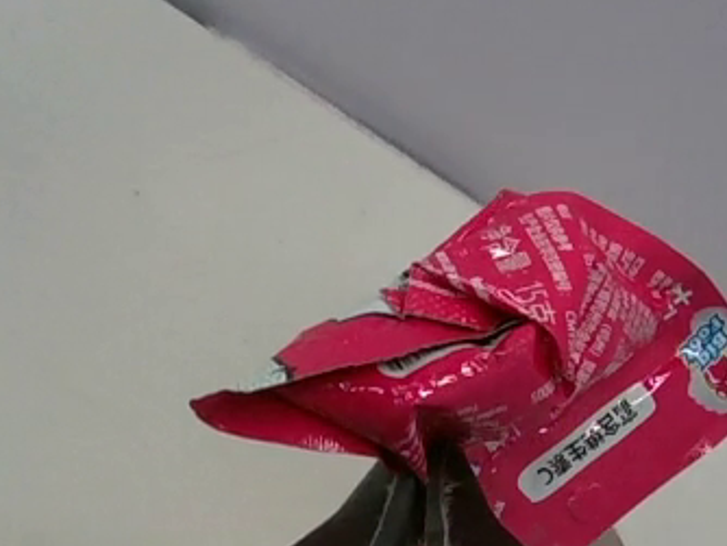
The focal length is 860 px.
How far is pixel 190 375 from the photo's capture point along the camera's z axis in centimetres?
61.2

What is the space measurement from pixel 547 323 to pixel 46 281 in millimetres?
571

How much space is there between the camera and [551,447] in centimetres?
14.4

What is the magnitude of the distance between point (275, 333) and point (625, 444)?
50.3 cm

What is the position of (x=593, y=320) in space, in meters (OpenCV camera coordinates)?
(0.038, 0.008, 0.137)

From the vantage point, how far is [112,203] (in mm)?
684

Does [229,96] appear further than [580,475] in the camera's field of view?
Yes

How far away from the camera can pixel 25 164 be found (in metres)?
0.69

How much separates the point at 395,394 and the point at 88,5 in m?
0.75

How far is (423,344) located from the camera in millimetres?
127

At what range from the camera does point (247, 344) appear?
2.064ft

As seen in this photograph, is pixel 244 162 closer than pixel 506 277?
No

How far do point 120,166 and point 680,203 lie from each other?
426mm

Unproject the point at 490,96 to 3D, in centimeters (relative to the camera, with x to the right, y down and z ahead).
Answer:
(9.4, -12.7, 63.2)

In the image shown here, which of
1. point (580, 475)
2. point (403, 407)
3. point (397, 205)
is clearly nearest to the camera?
point (403, 407)

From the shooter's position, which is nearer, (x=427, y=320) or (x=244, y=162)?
(x=427, y=320)

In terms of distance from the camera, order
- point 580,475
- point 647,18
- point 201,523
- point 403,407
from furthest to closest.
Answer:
point 201,523 > point 647,18 > point 580,475 > point 403,407

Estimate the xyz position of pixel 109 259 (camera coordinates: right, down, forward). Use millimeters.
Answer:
(-185, -8, 656)

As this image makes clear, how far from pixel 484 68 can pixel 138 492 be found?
375 millimetres

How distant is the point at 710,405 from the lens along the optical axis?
5.80 inches

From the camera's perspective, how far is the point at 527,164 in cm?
65.2

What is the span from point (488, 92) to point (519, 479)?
0.52 m

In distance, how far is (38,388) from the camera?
598 mm
